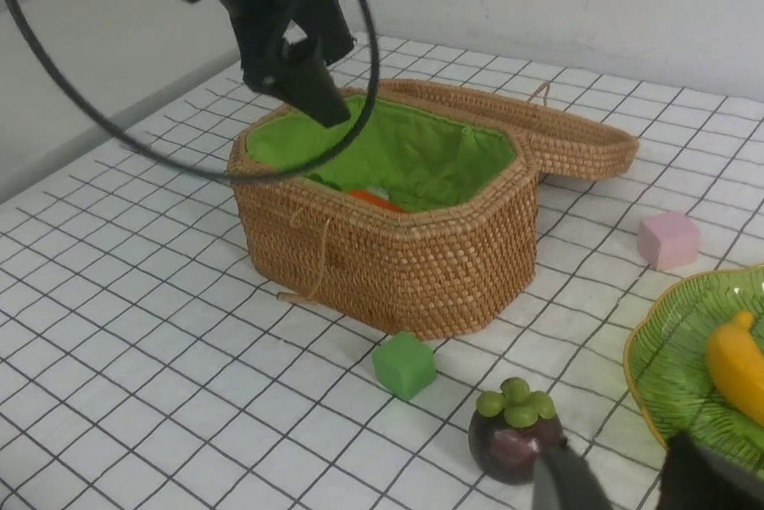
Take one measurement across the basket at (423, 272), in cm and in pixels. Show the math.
True span ≈ 21.9 cm
Opposite edges: (285, 180), (535, 253)
Apparent span = √((535 − 285)² + (253 − 180)²) = 260 px
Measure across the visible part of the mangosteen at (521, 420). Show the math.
True span ≈ 6.7 cm
Opposite edges: (479, 467), (546, 393)
Apparent span = √((546 − 479)² + (467 − 393)²) = 100 px
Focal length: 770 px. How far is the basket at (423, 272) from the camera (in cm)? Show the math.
Distance = focal length × true span / apparent span = 770 × 21.9 / 260 = 64.9 cm
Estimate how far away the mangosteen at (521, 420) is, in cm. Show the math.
Distance = focal length × true span / apparent span = 770 × 6.7 / 100 = 51.6 cm
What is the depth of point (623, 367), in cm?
53.8
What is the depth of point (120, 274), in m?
0.811
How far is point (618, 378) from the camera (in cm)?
58.3
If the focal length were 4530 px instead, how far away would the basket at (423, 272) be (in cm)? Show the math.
Distance = focal length × true span / apparent span = 4530 × 21.9 / 260 = 381.6 cm
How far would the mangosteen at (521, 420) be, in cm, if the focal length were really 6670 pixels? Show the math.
Distance = focal length × true span / apparent span = 6670 × 6.7 / 100 = 446.9 cm
